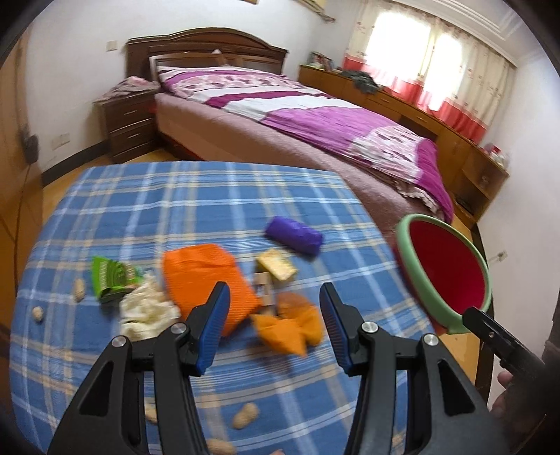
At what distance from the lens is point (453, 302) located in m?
0.341

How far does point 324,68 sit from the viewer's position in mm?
2628

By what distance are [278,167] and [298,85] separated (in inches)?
88.60

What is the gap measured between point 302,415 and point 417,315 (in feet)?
0.656

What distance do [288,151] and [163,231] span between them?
66.7 centimetres

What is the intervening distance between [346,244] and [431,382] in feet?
0.883

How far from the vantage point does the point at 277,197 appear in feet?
1.149

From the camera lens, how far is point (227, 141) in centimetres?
95.9

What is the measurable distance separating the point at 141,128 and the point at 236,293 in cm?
165.9

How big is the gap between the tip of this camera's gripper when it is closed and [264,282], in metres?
0.074

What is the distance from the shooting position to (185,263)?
0.178 meters

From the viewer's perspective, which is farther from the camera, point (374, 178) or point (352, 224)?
point (374, 178)

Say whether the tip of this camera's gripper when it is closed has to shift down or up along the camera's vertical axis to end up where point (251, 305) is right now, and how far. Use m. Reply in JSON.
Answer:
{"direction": "down", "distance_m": 0.030}

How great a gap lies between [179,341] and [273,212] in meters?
0.264

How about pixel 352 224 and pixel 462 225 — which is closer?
pixel 352 224

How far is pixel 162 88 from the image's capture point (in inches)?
48.40

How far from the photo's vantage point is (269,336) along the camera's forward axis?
161 mm

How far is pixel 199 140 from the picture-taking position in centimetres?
109.1

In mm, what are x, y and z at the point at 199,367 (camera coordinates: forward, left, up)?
(61, 28, -48)

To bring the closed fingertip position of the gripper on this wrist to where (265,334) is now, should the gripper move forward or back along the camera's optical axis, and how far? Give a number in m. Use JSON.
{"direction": "forward", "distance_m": 0.032}

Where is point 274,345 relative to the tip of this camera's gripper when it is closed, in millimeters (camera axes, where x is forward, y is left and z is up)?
(29, 2, -59)

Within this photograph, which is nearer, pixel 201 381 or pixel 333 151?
pixel 201 381

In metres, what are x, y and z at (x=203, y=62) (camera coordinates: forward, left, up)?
(1.474, 0.696, 1.589)

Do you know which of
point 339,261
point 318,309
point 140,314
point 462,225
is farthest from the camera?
point 462,225

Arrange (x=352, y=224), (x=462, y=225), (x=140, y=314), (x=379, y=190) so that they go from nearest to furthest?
1. (x=140, y=314)
2. (x=352, y=224)
3. (x=379, y=190)
4. (x=462, y=225)

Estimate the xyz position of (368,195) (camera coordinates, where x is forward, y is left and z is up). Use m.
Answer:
(0.694, -0.317, 0.127)

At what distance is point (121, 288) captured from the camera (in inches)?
6.28
